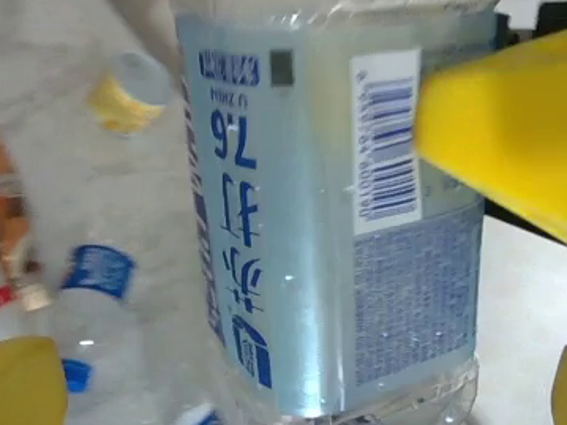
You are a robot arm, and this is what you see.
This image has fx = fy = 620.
Q: Which side of the fingers is the blue cap @ x=78, y=372 on, and how far over? Round it.
A: Laterally, the blue cap @ x=78, y=372 lies away from the gripper tips by 18 cm to the left.
Q: How far from the camera would you say the blue cap @ x=78, y=372 is? Round it.
A: The estimated depth of the blue cap @ x=78, y=372 from the camera is 48 cm.
Q: Work out how far the gripper fingertips are from the blue-labelled bottle @ x=316, y=0. Round it.
A: From the end effector fingertips to the blue-labelled bottle @ x=316, y=0 it is 6 cm.
Q: Measure how far the blue cap @ x=78, y=372 sits above or below the gripper's centerline in the wrist view. Round it.
A: To bring the jaws onto the blue cap @ x=78, y=372 vertically in the wrist view, the gripper should travel 30 cm down.
